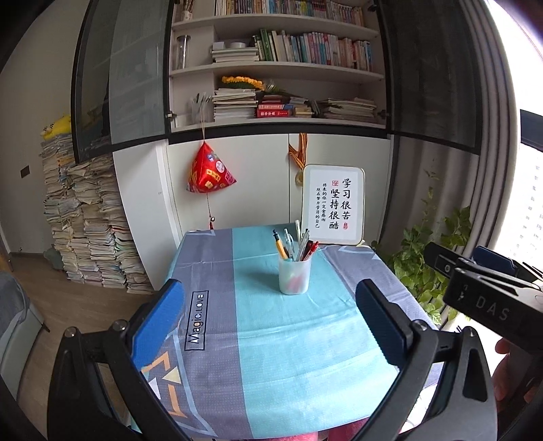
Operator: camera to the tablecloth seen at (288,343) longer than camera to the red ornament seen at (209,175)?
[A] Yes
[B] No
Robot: [B]
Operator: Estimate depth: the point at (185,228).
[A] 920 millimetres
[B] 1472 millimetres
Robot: [A]
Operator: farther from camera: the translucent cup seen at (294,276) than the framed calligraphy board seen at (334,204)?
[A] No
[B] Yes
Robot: [A]
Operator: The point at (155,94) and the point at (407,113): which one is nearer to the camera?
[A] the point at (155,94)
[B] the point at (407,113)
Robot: [A]
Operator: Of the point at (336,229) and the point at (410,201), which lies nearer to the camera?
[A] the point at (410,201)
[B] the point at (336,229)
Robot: [B]
